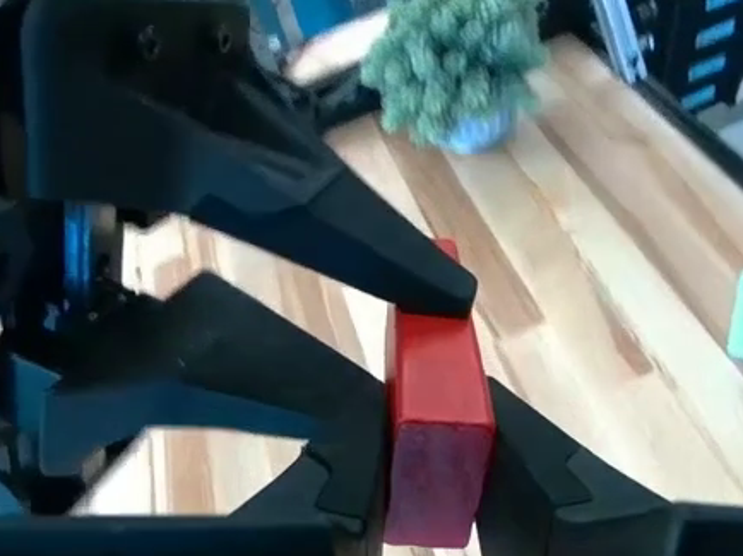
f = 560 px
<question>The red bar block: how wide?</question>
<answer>1.5cm</answer>
